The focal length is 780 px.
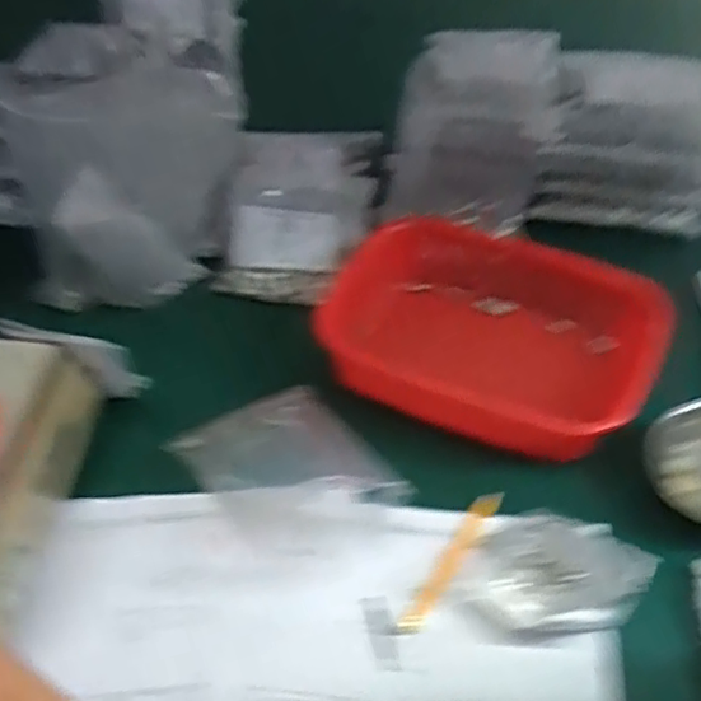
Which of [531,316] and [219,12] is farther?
[219,12]

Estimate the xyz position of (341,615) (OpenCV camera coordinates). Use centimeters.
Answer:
(-0.7, 20.6, 58.1)

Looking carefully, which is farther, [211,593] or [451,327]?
[451,327]

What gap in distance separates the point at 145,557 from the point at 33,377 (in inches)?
6.54

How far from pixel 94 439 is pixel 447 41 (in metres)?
0.514

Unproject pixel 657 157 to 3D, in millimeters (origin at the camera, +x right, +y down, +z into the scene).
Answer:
(306, -186, 826)

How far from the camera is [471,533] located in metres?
0.636

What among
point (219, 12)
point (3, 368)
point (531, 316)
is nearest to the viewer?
point (3, 368)

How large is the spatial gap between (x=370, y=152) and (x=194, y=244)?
237 mm

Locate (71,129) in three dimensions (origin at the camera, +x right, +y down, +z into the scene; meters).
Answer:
(-0.243, -0.186, 0.729)

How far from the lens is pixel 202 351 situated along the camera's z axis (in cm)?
76.1

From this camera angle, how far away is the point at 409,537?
2.085ft

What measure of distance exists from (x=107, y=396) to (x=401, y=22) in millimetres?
707

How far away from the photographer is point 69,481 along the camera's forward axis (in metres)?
0.634

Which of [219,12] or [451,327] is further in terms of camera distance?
[219,12]

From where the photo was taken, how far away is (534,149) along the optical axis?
2.704ft

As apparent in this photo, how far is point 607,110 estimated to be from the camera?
0.849 metres

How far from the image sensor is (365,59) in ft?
3.792

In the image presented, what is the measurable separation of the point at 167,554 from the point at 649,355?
44.9 centimetres

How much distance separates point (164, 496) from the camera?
0.653 m

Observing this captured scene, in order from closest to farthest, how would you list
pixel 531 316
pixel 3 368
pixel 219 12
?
pixel 3 368 → pixel 531 316 → pixel 219 12

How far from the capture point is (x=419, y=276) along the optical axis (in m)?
0.804

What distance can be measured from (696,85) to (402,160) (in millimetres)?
309
